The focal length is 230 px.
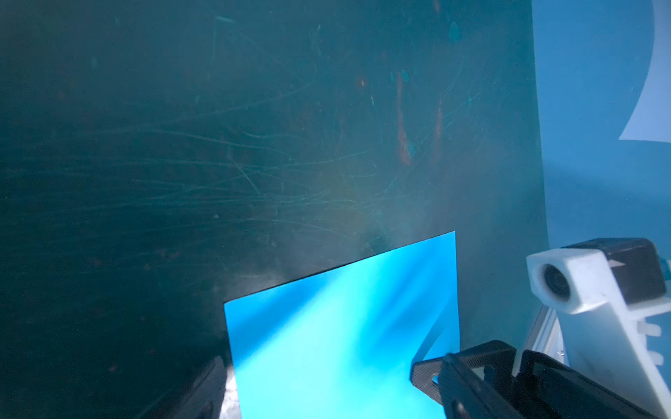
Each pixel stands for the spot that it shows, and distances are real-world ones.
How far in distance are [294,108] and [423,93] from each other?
0.110 metres

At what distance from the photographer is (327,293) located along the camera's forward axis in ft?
0.415

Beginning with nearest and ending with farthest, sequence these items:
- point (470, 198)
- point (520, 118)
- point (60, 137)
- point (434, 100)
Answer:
point (60, 137) < point (434, 100) < point (470, 198) < point (520, 118)

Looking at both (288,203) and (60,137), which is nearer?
(60,137)

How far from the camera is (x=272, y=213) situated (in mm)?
107

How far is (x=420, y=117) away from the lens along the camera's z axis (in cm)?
17.0

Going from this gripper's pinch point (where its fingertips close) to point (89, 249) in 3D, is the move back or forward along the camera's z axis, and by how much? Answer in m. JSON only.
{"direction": "back", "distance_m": 0.022}

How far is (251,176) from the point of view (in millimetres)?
101

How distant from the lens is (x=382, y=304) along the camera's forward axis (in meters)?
0.153

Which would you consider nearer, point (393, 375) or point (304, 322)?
point (304, 322)

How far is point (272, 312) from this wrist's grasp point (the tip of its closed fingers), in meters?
0.032

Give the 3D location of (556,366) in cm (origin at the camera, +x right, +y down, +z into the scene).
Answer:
(15.3, 9.3, 15.9)

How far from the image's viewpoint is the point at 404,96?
6.26 inches

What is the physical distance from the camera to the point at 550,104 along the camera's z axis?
347 mm

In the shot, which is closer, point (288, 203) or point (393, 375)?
point (288, 203)

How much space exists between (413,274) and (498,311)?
0.178 metres

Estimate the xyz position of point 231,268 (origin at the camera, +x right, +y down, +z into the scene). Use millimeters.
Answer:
(-41, 19, 97)

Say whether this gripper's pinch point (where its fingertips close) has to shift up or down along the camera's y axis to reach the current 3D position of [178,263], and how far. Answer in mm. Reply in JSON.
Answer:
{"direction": "up", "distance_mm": 36}

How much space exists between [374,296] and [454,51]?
19.7cm

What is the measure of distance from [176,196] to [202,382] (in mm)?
60

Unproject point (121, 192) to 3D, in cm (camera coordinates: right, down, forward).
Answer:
(-6.9, -0.8, 7.6)

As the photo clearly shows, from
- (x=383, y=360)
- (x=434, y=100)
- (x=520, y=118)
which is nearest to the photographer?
(x=383, y=360)

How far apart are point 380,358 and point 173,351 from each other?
120 millimetres

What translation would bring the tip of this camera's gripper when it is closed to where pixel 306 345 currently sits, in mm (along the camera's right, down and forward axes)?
(-12, 10, 26)

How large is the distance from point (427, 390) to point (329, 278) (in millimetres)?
131

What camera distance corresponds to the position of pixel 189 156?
0.286 feet

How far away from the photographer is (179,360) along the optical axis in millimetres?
87
